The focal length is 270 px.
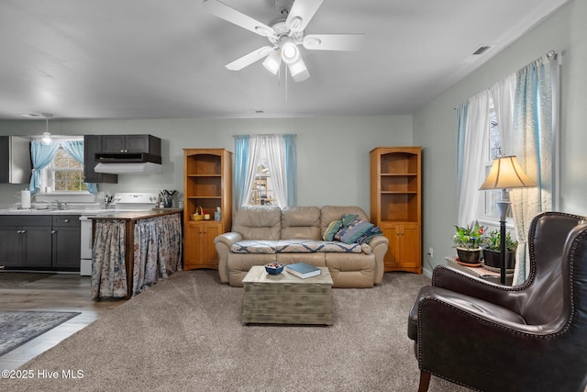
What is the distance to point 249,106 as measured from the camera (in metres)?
4.09

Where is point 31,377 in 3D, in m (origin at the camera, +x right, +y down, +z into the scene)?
(-1.72, 1.19, 1.76)

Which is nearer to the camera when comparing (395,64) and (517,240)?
(517,240)

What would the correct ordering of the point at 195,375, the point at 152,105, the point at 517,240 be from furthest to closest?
1. the point at 152,105
2. the point at 517,240
3. the point at 195,375

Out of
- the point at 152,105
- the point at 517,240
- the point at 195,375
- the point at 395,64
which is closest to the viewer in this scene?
the point at 195,375

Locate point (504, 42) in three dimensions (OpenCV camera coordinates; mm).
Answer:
(1844, -1336, 2348)

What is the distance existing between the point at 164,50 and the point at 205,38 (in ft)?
1.58

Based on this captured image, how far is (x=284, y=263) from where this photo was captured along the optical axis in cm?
339

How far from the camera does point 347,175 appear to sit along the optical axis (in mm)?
4637

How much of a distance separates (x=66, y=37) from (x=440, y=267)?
3.55m

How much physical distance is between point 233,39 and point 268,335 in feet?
8.31

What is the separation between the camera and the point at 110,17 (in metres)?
2.00

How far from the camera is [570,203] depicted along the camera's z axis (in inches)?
72.6

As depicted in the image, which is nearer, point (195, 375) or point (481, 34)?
point (195, 375)

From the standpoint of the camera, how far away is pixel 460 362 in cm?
137

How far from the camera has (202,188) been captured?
15.4ft

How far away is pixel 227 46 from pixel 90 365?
2.71 metres

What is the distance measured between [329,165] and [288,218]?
1.18 metres

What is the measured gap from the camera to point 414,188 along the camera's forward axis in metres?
4.29

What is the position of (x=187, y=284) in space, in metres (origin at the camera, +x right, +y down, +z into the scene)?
(-1.40, 1.17, 3.57)

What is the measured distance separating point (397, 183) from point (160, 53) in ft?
12.2

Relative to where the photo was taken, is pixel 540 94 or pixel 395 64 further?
pixel 395 64

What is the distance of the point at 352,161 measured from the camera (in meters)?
4.63
